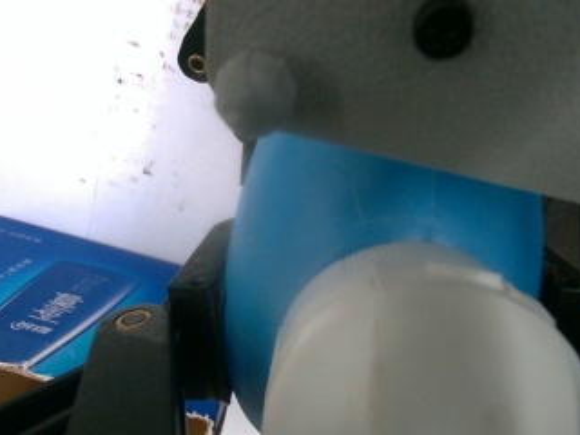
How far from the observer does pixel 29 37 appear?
1.079 feet

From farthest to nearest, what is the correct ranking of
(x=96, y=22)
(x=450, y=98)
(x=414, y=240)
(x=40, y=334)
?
(x=96, y=22), (x=40, y=334), (x=414, y=240), (x=450, y=98)

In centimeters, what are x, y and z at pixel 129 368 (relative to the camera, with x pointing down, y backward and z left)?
(2.6, -6.9, 2.7)

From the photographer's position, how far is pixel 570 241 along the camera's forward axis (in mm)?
408

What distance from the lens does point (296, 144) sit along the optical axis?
0.08 m

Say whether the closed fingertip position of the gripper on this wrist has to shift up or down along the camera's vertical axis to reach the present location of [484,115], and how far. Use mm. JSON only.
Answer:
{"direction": "up", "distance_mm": 21}

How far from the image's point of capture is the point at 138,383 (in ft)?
0.22

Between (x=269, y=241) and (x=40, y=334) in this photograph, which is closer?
(x=269, y=241)

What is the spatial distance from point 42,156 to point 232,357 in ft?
1.14

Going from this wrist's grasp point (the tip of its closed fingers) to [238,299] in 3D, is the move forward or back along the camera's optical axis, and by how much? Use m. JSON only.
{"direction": "back", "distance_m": 0.025}

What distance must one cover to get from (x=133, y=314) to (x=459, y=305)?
6.6cm

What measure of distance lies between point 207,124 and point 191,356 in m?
0.28

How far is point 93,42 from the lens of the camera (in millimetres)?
326

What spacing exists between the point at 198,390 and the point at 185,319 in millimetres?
17

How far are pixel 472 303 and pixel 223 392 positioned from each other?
0.06 m

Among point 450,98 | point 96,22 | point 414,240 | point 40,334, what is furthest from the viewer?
point 96,22

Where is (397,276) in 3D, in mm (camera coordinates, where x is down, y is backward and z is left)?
(10, -63, -18)

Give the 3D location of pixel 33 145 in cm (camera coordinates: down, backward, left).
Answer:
(-6.1, -35.6, 21.9)

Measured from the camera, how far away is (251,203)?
0.288 feet

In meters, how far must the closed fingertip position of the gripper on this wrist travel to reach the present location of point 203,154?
0.26

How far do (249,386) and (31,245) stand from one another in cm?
32.7

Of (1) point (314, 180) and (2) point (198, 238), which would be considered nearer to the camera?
(1) point (314, 180)

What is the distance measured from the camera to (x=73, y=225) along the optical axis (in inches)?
14.80

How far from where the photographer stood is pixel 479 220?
0.07 m

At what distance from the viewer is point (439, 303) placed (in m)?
0.06

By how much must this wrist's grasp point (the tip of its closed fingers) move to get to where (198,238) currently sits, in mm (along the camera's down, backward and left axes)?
(12, -260, 103)
